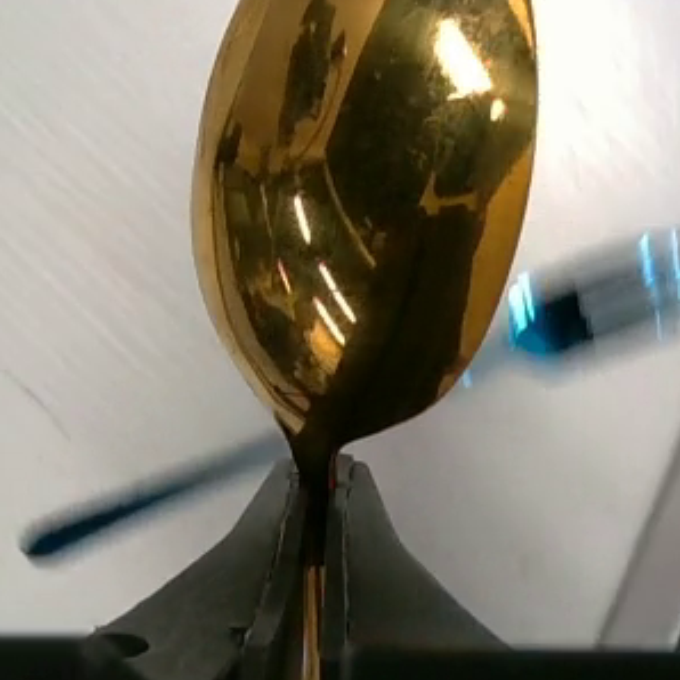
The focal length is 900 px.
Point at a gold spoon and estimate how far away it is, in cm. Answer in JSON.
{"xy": [366, 151], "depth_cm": 9.9}
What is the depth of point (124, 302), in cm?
25.3
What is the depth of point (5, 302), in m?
0.256
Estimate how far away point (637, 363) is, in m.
0.248
